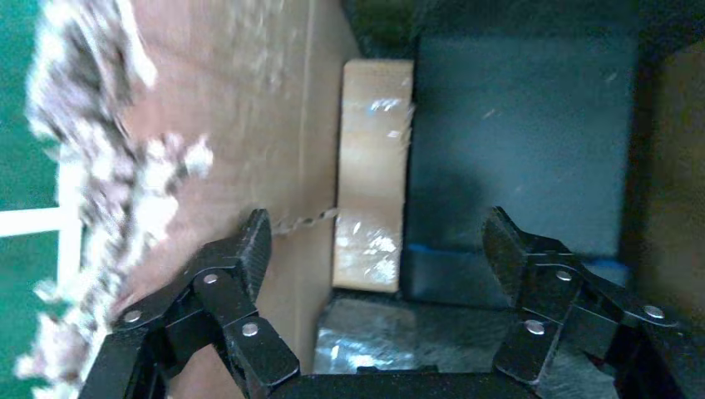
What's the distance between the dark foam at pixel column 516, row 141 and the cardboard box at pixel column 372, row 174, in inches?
4.9in
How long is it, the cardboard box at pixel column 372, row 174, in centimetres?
18.9cm
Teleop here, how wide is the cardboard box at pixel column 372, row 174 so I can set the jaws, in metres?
0.055m
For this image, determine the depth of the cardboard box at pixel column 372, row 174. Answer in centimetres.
29.6cm
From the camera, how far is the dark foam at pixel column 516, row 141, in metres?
0.303m
